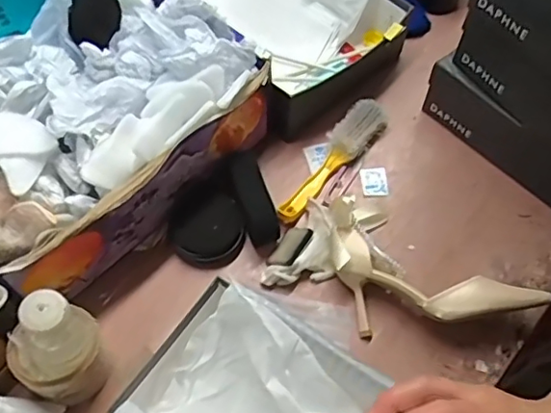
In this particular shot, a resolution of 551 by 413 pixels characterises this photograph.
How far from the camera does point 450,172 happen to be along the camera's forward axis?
0.801m

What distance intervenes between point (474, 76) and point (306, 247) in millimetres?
320

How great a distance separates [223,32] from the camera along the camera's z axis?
72.3 cm

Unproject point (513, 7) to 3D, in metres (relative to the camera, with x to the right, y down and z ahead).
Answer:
(0.265, -0.222, 0.632)

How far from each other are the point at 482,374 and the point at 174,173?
1.403 feet

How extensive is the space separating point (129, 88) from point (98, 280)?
0.235m

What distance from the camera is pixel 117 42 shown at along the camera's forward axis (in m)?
0.679

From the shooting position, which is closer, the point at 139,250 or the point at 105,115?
the point at 105,115

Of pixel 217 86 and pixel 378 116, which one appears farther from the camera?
pixel 378 116

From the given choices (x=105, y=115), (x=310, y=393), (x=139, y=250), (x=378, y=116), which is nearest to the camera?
(x=310, y=393)

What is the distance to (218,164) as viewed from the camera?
0.742m

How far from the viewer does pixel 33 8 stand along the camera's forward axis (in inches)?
28.46

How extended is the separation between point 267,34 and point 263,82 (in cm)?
26.6

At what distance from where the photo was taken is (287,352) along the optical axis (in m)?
0.562

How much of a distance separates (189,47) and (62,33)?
161 millimetres

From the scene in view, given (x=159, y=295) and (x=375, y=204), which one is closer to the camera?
(x=159, y=295)

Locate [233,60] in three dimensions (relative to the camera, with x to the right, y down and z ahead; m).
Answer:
(-0.049, -0.174, 0.687)

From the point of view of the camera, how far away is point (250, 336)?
584 millimetres

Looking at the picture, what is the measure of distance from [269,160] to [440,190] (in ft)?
0.793

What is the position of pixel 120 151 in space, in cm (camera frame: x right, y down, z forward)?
(-16.6, -5.9, 62.3)

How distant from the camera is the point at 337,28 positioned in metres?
0.890

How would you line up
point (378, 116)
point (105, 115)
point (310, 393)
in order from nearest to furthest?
point (310, 393) < point (105, 115) < point (378, 116)

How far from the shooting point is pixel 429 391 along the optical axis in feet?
1.224
